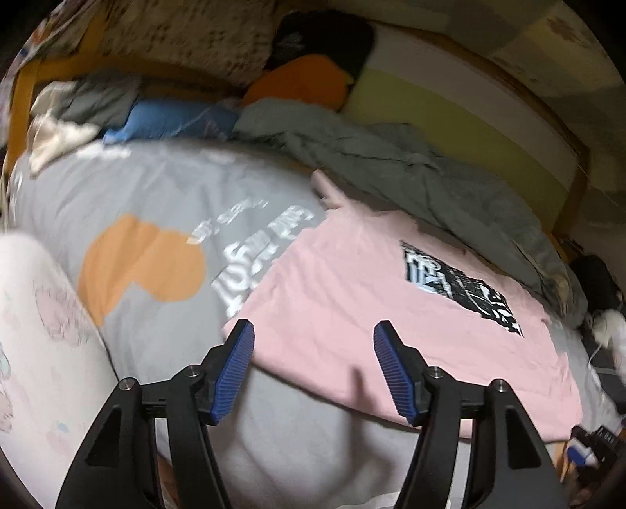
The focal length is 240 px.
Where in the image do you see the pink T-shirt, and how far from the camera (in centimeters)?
(344,289), 20.1 centimeters

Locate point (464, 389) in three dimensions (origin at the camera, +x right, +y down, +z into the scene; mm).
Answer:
(55, 46, 65)

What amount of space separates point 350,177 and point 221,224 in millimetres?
551

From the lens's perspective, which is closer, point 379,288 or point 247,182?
point 379,288

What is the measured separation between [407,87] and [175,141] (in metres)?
1.084

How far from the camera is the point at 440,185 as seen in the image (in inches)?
25.30

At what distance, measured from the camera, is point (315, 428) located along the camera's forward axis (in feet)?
0.368

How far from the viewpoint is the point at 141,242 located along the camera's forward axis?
170 mm

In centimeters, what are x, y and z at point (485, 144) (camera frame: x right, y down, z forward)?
(89.5, -60.5, 88.8)

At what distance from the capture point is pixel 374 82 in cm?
93.2

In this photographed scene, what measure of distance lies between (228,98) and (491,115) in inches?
52.93

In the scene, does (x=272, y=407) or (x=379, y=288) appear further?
(x=379, y=288)

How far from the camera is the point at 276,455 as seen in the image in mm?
94

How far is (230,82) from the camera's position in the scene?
819 millimetres

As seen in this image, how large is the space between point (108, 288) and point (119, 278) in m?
0.013

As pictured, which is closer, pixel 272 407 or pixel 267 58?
pixel 272 407

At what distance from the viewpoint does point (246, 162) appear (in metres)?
0.474

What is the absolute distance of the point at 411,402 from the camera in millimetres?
64
